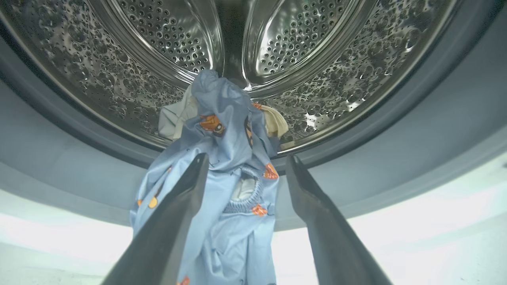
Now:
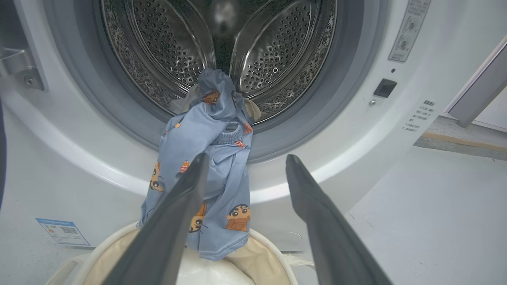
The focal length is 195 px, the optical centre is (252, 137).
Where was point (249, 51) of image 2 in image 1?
[269, 22]
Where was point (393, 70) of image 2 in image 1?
out of view
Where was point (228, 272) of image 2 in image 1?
out of view
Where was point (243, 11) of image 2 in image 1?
out of view
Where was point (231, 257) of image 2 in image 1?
out of view
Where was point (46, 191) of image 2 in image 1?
out of view
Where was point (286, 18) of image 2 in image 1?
out of view
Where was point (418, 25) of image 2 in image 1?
out of view
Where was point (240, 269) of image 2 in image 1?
out of view
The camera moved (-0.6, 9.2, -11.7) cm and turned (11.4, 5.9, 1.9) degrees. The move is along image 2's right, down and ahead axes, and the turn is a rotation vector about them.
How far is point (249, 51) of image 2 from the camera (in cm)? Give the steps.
Match in image 1: (269, 22)
Lens distortion: small
With the camera's turn undone = (269, 22) rotated by (-11.4, -5.9, -1.9) degrees = (245, 69)
Parallax in y = 69 - 51 = 18 px
Pixels from centre = 69 - 137 = -68 px
Depth = (focal length * move down - pixels from centre * move ahead) / parallax = (195 * 9.2 - (-68) * (-11.7)) / 18 = (1794 - 795.6) / 18 = 998.4 / 18 = 55.5 cm
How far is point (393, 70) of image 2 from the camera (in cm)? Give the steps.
Match in image 1: out of view, so can't triangulate
Depth by eye ≈ 23.2 cm
